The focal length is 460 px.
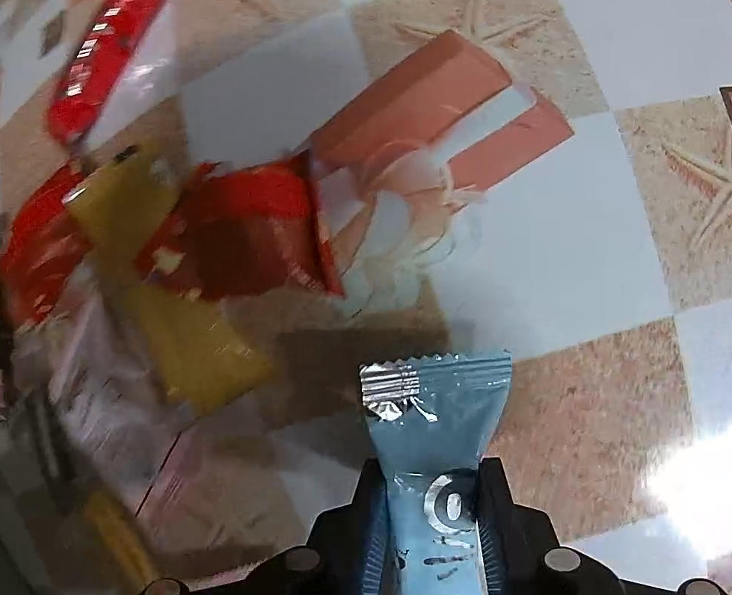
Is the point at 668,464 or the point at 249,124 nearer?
the point at 668,464

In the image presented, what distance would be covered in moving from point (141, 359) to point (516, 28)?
16.1 centimetres

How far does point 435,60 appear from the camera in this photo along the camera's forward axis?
12.3 cm

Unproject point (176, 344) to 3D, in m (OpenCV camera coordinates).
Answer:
(-0.063, 0.014, 0.143)

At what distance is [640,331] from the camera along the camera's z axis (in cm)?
10.6

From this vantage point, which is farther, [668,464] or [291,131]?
[291,131]

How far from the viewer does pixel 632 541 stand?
0.343ft

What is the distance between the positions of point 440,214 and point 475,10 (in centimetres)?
6.7

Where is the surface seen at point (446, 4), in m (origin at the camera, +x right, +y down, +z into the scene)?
(0.021, -0.092, 0.122)

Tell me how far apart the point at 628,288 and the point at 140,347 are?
15.5cm

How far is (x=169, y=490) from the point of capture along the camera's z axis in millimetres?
147

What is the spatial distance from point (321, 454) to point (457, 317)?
0.06 metres

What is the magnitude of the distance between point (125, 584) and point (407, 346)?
0.17 metres

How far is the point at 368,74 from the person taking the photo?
129 mm

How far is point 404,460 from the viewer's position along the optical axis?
106 mm

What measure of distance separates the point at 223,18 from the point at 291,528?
0.18m

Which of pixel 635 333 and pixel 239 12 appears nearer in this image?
pixel 635 333

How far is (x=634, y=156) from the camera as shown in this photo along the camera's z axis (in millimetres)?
107

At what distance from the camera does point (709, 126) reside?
0.10m

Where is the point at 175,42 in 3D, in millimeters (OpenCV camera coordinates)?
(-79, -103, 154)

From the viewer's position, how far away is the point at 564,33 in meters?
0.11
